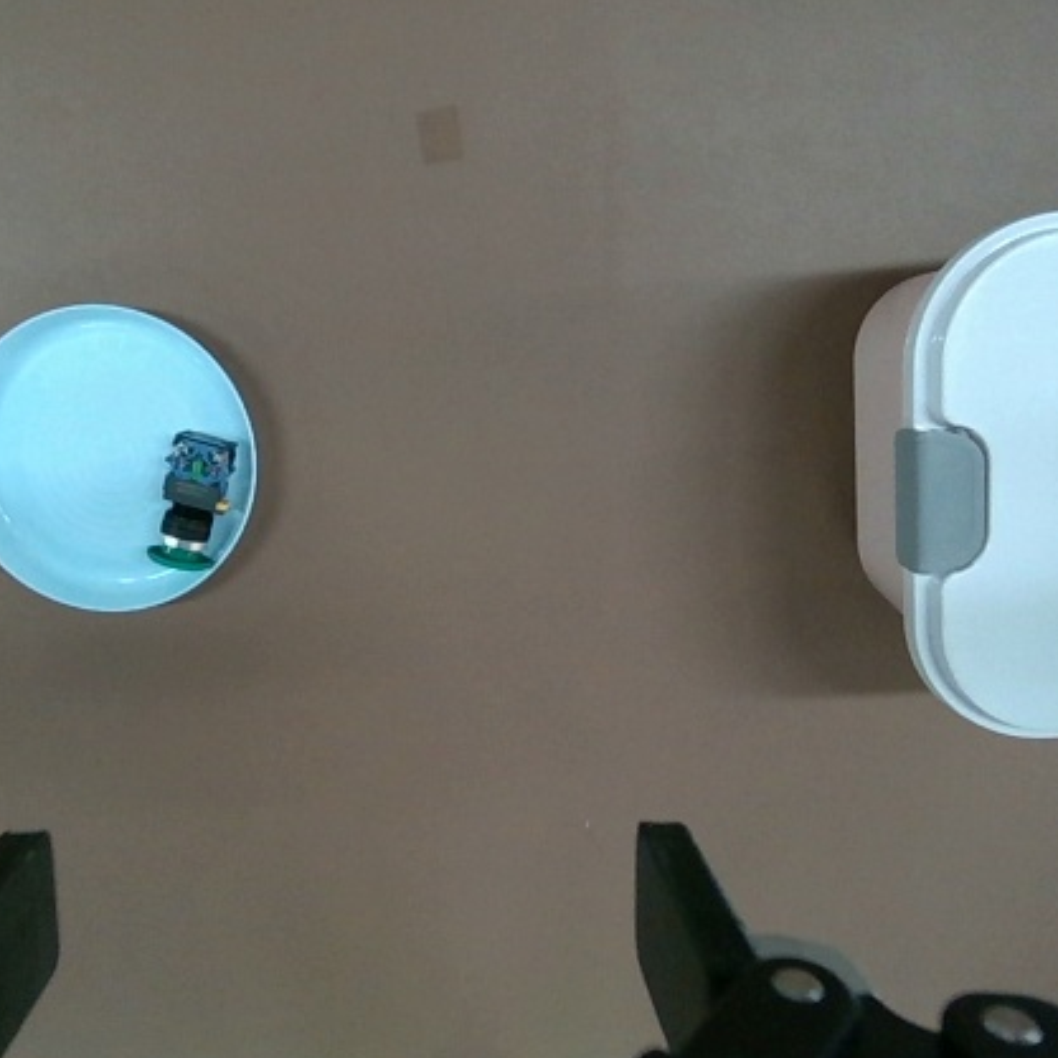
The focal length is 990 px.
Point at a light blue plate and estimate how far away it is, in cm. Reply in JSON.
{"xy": [69, 412], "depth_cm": 59.4}
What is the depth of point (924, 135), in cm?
54.5
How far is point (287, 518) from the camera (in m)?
0.599
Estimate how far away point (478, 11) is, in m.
0.546
